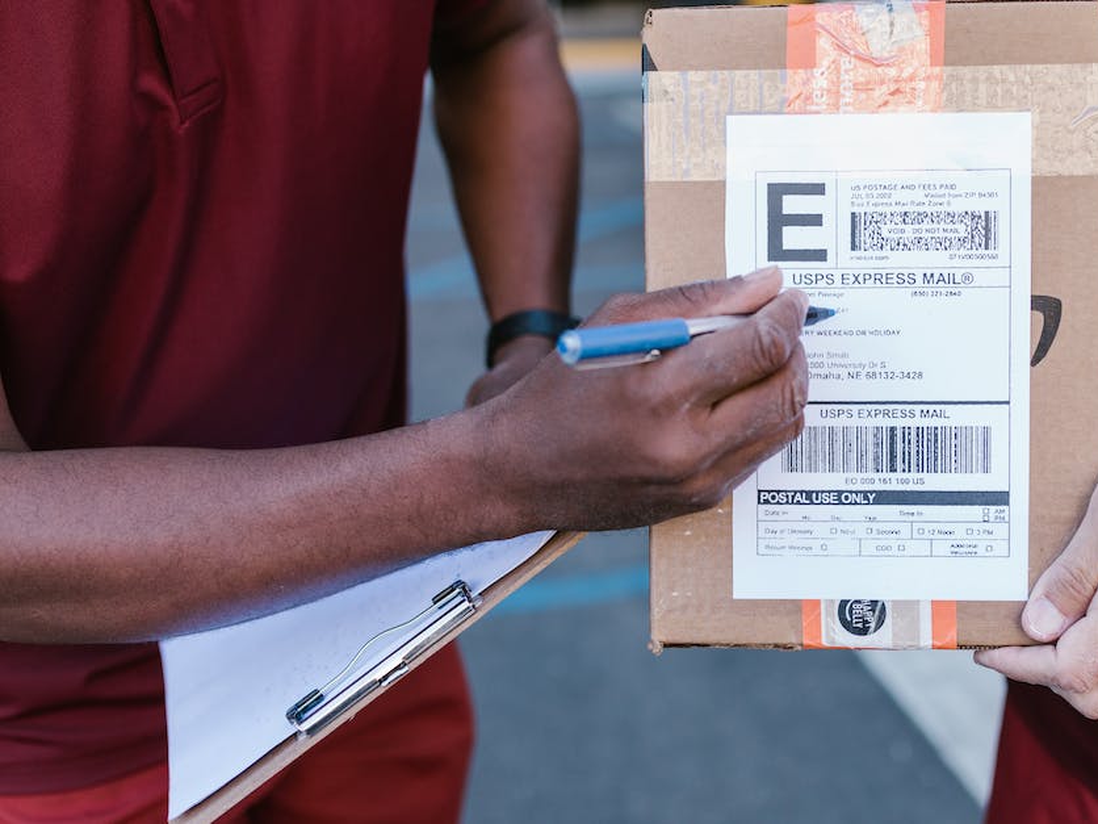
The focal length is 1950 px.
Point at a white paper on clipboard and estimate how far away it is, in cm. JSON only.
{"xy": [292, 661], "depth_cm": 93.0}
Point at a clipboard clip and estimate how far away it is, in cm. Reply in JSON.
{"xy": [388, 665], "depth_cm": 89.2}
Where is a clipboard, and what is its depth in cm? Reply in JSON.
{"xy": [376, 674], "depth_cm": 89.1}
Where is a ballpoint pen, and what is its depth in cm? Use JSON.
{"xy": [649, 338], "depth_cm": 80.2}
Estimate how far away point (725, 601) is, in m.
0.89
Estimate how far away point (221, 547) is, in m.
0.88
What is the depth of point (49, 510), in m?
0.86
